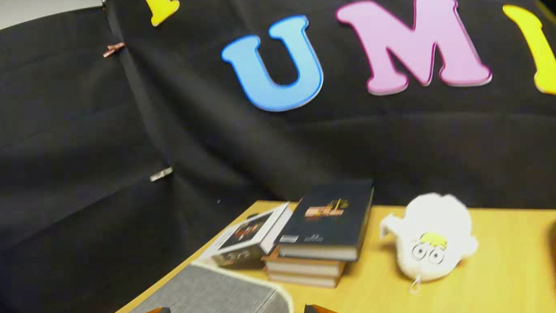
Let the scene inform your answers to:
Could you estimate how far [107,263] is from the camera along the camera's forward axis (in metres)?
0.835

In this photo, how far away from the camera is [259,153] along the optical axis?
0.959 meters

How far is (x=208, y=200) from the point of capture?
1179mm

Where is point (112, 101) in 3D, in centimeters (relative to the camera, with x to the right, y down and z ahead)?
(-72.6, -32.2, 103.2)

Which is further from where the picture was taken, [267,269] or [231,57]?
[231,57]

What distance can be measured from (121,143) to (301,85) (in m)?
0.796

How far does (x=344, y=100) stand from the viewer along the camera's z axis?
759 millimetres

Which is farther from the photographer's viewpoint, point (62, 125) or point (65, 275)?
point (62, 125)

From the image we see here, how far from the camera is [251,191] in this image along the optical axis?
1055mm

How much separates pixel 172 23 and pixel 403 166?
3.386 feet

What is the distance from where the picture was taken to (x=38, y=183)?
2.336ft

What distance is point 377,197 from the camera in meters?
0.806

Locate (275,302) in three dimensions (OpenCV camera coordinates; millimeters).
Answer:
(3, 202, 279)

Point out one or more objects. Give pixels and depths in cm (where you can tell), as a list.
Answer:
- white plush toy (433, 236): 39.3 cm
- wooden table (486, 306)

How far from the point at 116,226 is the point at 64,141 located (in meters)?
0.468

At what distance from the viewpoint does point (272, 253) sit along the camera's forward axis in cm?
52.2

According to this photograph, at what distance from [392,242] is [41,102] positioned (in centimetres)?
135.0

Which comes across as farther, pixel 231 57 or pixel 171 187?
pixel 171 187
